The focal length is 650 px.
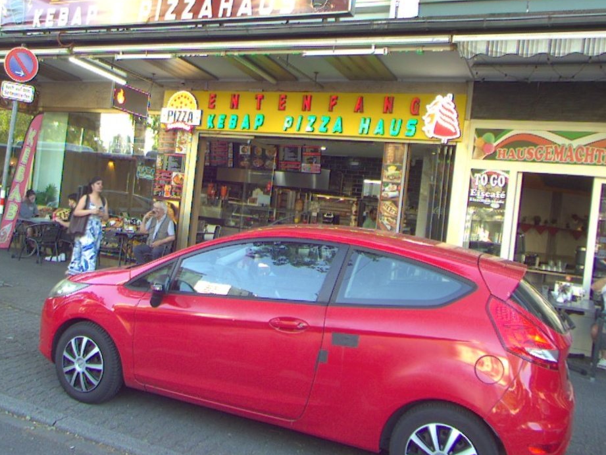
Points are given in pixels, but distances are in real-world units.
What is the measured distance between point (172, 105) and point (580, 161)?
245 inches

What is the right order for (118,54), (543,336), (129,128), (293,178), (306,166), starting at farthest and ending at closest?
(293,178), (306,166), (129,128), (118,54), (543,336)

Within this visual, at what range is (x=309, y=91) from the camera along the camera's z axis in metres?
10.3

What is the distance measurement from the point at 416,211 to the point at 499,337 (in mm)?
9831

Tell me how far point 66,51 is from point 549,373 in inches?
320

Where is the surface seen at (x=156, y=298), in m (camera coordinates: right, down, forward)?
(-1.00, 0.47, 4.33)

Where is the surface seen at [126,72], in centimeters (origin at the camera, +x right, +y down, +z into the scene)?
(-287, -243, 1023)

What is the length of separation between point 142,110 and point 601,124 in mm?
6661

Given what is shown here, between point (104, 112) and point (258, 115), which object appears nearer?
point (258, 115)

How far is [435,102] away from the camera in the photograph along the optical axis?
955 cm

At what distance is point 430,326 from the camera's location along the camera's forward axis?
391cm

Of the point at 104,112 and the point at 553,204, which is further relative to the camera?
the point at 553,204

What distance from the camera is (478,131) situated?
9.40m

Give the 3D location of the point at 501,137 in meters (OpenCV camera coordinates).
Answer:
(2.63, -1.18, 9.35)

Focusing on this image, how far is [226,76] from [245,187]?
22.4ft

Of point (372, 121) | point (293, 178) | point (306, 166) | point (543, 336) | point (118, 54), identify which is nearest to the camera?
point (543, 336)

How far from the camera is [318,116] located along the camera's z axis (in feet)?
33.4

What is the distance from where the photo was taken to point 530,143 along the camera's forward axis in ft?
30.1

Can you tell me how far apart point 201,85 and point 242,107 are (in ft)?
3.01

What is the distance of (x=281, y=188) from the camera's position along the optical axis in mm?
16719

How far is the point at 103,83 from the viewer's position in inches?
461

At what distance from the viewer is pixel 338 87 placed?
33.3ft
